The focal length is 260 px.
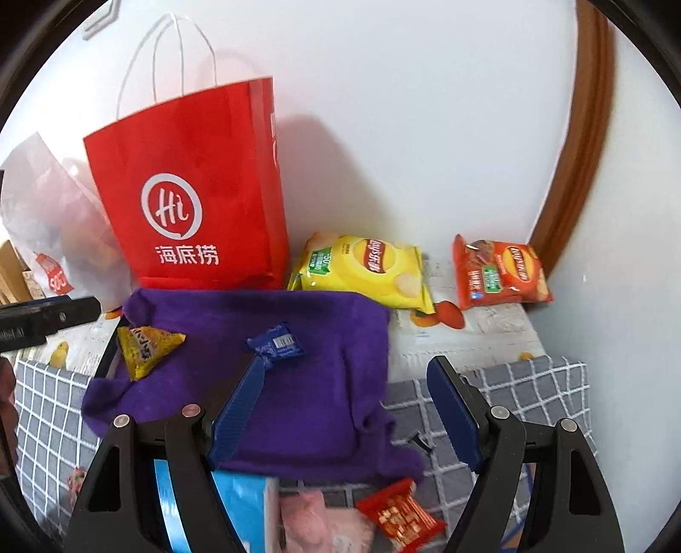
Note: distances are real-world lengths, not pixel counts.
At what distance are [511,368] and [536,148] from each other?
0.349m

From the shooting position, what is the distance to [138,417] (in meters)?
0.198

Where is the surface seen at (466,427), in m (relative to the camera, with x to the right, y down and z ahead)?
(0.038, 0.043, 0.068)

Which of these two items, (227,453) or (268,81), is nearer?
(227,453)

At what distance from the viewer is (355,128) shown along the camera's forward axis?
0.298m

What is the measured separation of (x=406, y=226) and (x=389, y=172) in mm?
95

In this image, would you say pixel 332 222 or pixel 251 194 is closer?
pixel 251 194

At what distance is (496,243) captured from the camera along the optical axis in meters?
0.385

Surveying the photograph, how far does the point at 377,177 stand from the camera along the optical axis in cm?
34.6

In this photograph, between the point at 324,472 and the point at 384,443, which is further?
the point at 384,443

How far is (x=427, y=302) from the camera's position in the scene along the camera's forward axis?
0.337 m

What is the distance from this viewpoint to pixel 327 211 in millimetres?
378

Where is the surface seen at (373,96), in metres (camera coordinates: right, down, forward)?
(0.035, -0.246, 0.267)

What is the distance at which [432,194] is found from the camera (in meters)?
0.366

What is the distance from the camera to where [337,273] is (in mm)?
329

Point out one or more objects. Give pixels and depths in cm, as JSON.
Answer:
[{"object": "checked cloth", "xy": [532, 383], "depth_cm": 26.2}, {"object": "yellow triangular snack packet", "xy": [147, 344], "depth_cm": 23.1}, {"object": "blue box", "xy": [238, 502], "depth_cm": 12.9}, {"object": "purple cloth", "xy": [319, 383], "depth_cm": 26.0}, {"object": "red paper bag", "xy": [191, 191], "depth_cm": 21.5}, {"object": "small blue snack packet", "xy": [276, 342], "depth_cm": 27.9}]

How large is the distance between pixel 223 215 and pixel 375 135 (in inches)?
8.64

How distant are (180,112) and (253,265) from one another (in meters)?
0.185
